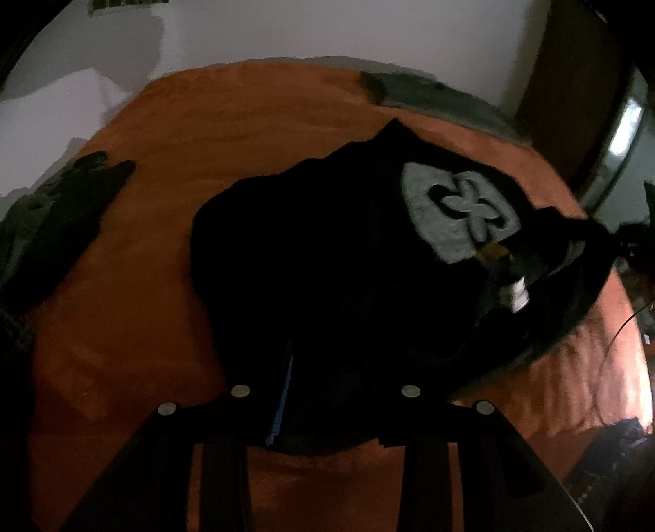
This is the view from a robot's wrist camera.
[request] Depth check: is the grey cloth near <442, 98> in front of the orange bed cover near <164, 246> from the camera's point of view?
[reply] Nope
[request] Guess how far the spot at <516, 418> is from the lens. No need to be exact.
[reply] 17 cm
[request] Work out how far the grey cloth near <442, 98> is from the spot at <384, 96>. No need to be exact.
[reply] 20 cm
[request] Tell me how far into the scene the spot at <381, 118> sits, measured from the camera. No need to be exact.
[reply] 42 cm
